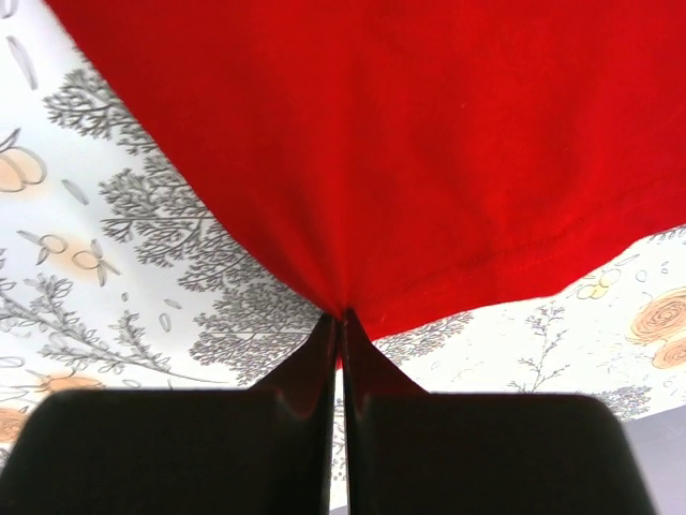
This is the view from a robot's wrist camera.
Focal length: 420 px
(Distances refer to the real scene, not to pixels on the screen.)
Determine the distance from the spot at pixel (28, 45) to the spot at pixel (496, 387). About 21.2 cm
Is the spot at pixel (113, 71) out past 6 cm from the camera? Yes
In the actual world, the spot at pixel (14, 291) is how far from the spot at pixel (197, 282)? About 5.2 cm
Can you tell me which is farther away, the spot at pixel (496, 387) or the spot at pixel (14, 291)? The spot at pixel (496, 387)
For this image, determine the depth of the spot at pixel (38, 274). About 12.0 cm
